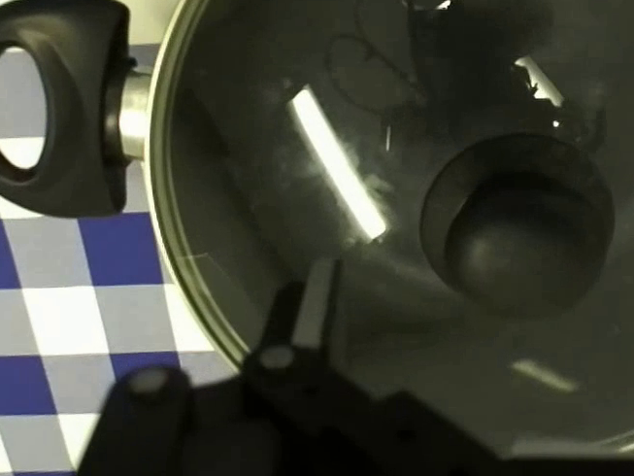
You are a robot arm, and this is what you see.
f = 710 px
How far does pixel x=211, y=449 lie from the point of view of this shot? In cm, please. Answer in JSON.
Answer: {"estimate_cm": 11.2}
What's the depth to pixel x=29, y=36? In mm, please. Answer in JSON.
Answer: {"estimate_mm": 246}
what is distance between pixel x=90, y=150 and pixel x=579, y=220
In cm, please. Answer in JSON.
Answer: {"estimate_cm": 17.4}
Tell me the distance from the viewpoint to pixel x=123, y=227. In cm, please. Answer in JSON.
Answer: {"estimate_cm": 40.2}
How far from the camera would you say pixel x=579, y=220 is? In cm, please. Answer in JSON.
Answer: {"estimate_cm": 18.6}
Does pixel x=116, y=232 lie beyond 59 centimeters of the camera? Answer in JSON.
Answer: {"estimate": false}
